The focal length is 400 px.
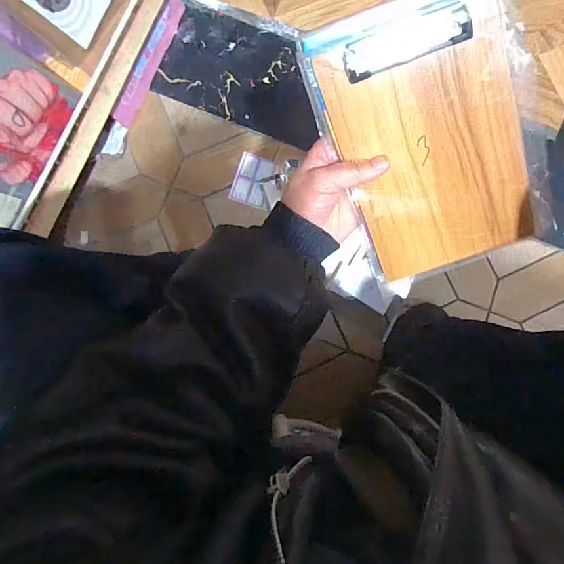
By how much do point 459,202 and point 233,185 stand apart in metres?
0.432

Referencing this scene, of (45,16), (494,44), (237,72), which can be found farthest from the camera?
(237,72)

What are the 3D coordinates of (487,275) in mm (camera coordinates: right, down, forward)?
(362, -15, 680)

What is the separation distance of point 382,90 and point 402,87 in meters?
0.016

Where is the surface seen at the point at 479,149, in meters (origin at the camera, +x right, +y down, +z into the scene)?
(0.166, -0.112, 0.309)

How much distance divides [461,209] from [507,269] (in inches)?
15.85

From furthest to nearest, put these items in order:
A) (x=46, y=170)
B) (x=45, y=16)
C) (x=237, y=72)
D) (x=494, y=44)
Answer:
(x=237, y=72) → (x=46, y=170) → (x=45, y=16) → (x=494, y=44)

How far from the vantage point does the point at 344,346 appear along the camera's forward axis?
0.686 meters

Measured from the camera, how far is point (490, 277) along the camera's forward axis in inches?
26.74

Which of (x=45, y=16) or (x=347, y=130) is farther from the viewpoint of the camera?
(x=45, y=16)

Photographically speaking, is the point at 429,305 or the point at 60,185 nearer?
the point at 60,185

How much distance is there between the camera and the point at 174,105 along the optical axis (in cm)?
66.6

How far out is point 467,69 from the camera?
275mm

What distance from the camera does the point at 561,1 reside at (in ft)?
2.137

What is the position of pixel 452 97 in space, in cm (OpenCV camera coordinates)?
(13.6, -14.8, 28.8)

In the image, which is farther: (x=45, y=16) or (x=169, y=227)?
(x=169, y=227)

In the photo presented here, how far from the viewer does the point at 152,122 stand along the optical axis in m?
0.666

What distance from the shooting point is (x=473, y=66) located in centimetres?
27.4

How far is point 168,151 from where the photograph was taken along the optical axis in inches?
26.61

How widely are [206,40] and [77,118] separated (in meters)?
0.278

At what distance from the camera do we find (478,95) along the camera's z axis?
0.939ft

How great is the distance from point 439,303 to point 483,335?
85 mm

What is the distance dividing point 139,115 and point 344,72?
1.635 feet
